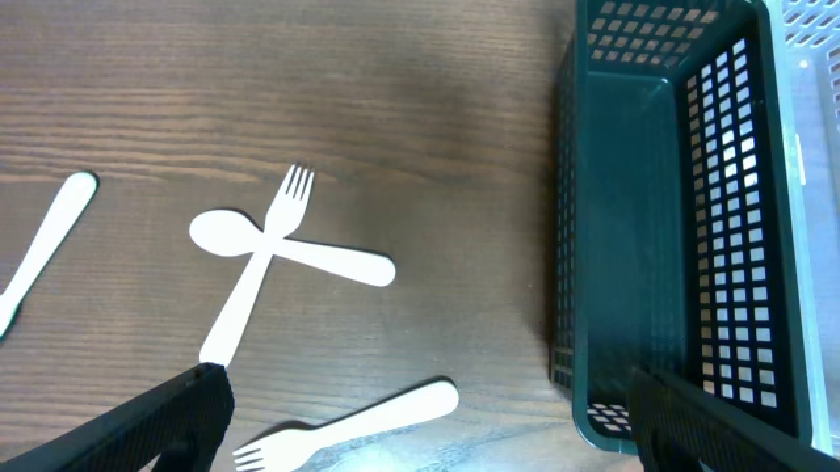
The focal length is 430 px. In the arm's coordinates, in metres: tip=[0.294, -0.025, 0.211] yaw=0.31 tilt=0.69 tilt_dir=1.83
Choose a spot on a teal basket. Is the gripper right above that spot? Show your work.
Teal basket: at (677, 300)
Going straight down, the gripper lands at: (408, 353)
Gap right in the image: about 0.205 m
Gap up in the image: about 0.040 m
Image right, in the arm's axes = (cos(yaw), sin(yaw)) = (cos(0.31), sin(0.31)) = (0.952, 0.305)
Image up, in the arm's axes = (-sin(yaw), cos(yaw)) = (-0.305, 0.952)
Move = gap right * image right + gap up * image up = 0.205 * (0.952, 0.305) + 0.040 * (-0.305, 0.952) = (0.183, 0.101) m
Target = tip + move = (0.294, -0.025) + (0.183, 0.101) = (0.477, 0.076) m
Length of the move = sqrt(0.183^2 + 0.101^2) = 0.209 m
Lined up (within 0.02 m)? 0.209 >= 0.02, so no
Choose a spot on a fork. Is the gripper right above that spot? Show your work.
Fork: at (286, 209)
Going straight down, the gripper lands at: (408, 353)
Gap right in the image: about -0.096 m
Gap up in the image: about 0.106 m
Image right, in the arm's axes = (cos(yaw), sin(yaw)) = (cos(0.31), sin(0.31)) = (0.952, 0.305)
Image up, in the arm's axes = (-sin(yaw), cos(yaw)) = (-0.305, 0.952)
Move = gap right * image right + gap up * image up = -0.096 * (0.952, 0.305) + 0.106 * (-0.305, 0.952) = (-0.124, 0.072) m
Target = tip + move = (0.294, -0.025) + (-0.124, 0.072) = (0.170, 0.047) m
Length of the move = sqrt((-0.124)^2 + 0.072^2) = 0.143 m
Lined up (within 0.02 m)? 0.143 >= 0.02, so no
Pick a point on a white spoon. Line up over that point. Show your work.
White spoon: at (226, 235)
Going straight down, the gripper lands at: (408, 353)
Gap right in the image: about -0.141 m
Gap up in the image: about 0.085 m
Image right, in the arm's axes = (cos(yaw), sin(yaw)) = (cos(0.31), sin(0.31)) = (0.952, 0.305)
Image up, in the arm's axes = (-sin(yaw), cos(yaw)) = (-0.305, 0.952)
Move = gap right * image right + gap up * image up = -0.141 * (0.952, 0.305) + 0.085 * (-0.305, 0.952) = (-0.160, 0.038) m
Target = tip + move = (0.294, -0.025) + (-0.160, 0.038) = (0.134, 0.013) m
Length of the move = sqrt((-0.160)^2 + 0.038^2) = 0.164 m
Lined up before the move (within 0.02 m)? 0.164 >= 0.02, so no
